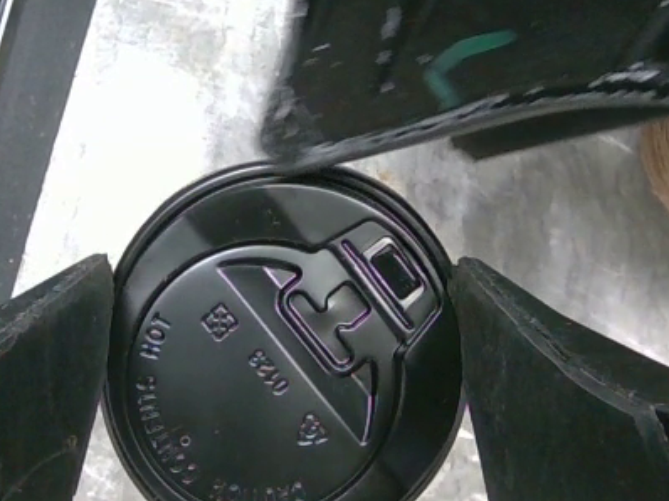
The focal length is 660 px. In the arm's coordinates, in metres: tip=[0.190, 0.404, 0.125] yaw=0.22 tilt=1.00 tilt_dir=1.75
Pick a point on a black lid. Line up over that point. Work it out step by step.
Black lid: pixel (284, 390)
Spot straight below the gripper: (282, 275)
Offset right in the image ≈ 0.001 m
Offset up in the image ≈ -0.025 m
Image right, in the arm's axes = (cos(yaw), sin(yaw)) = (cos(0.22), sin(0.22)) = (0.976, 0.218)
Image up, in the arm's axes = (-sin(yaw), cos(yaw)) = (-0.218, 0.976)
Move = offset right × image right + offset up × image up = 0.001 × (0.976, 0.218) + (-0.025) × (-0.218, 0.976) = (0.006, -0.024) m
Target = tip + move = (0.190, 0.404) + (0.006, -0.024) = (0.196, 0.380) m
Length of the move = √(0.006² + (-0.024)²) = 0.025 m
Lined up before the move (within 0.02 m)? 0.025 ≥ 0.02, so no
